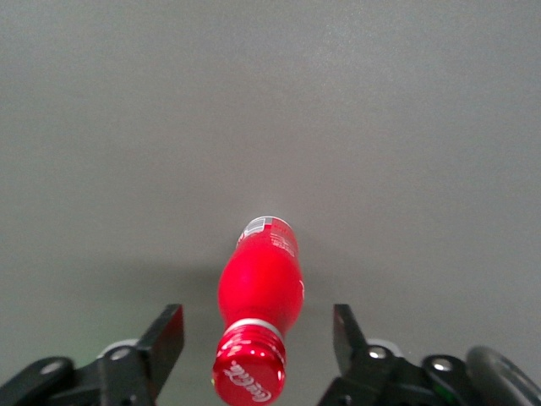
How distant is the surface at (51, 99) from the surface at (470, 283)? I need it in inches. Tell me briefly. approx 16.8 inches
How far is the surface at (139, 293) from me, looking through this camera? I need it in inches. Answer in a sentence. The surface at (139, 293) sits about 12.3 inches away.
How far off is the surface at (152, 72) from whoever took this picture? I need it in inches. Tell me briefly. Somewhere near 11.2 inches.
Say whether the surface at (51, 99) is located less than 20 inches from the camera that shot this. Write 1 for yes and 0 for no. 1
Range to the surface at (421, 217)? I need it in inches. Answer in a sentence. The camera is 12.0 inches from the surface at (421, 217).
Let me know the depth of the surface at (237, 221). I need it in inches. Answer in a sentence. The camera is 12.0 inches from the surface at (237, 221).
is the camera less than 30 inches away from the surface at (48, 338)
Write 1 for yes and 0 for no. 1
Can you measure the surface at (421, 217) to the surface at (152, 72)? I need it in inches. Tell me briefly. Just about 10.9 inches.
